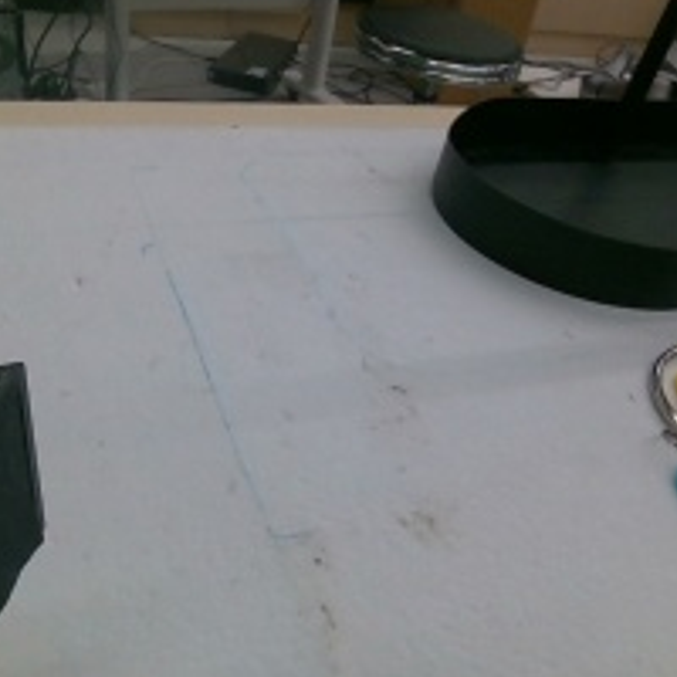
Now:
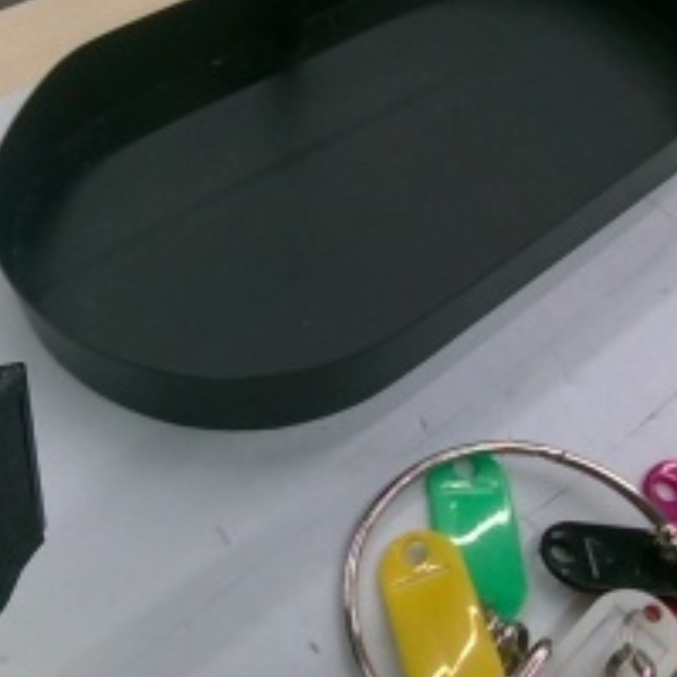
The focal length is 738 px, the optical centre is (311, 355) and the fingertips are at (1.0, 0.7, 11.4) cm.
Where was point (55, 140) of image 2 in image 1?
[465, 149]
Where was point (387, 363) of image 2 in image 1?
out of view
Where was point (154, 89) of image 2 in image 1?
[518, 146]
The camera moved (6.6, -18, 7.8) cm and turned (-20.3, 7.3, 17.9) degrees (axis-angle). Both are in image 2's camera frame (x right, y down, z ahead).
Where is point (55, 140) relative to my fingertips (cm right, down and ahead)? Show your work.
In image 1: (465, 149)
Lens distortion: small
Without the rotation = (465, 149) rotated by (20.3, -7.3, -17.9) degrees = (261, -202)
Parallax in y = -202 - 140 = -342 px
Pixels from centre = -202 - 355 = -557 px
Depth = (focal length * move down - pixels from centre * move ahead) / parallax = (738 * (-18) - (-557) * 7.8) / (-342) = (-13284 - (-4344.6)) / (-342) = -8939.4 / (-342) = 26.1 cm
Right of the camera = (x - centre x) * depth / focal length = (55 - 311) * 26.1 / 738 = -9.1 cm
Down from the camera = (y - centre y) * depth / focal length = (140 - 355) * 26.1 / 738 = -7.6 cm
Offset = (right, down, depth) - fingertips = (-9.1, -7.6, 26.1) - (1.0, 0.7, 11.4) = (-10.1, -8.3, 14.7) cm
Between the fingers? no
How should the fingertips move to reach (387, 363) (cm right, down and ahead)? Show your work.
In image 1: out of view, so can't triangulate
Estimated depth ≈ 20.7 cm
Right of the camera = (x - centre x) * depth / focal length = (387 - 311) * 20.7 / 738 = 2.1 cm
Down from the camera = (y - centre y) * depth / focal length = (363 - 355) * 20.7 / 738 = 0.2 cm
Offset = (right, down, depth) - fingertips = (2.1, 0.2, 20.7) - (1.0, 0.7, 11.4) = (1.1, -0.5, 9.3) cm
Between the fingers? no
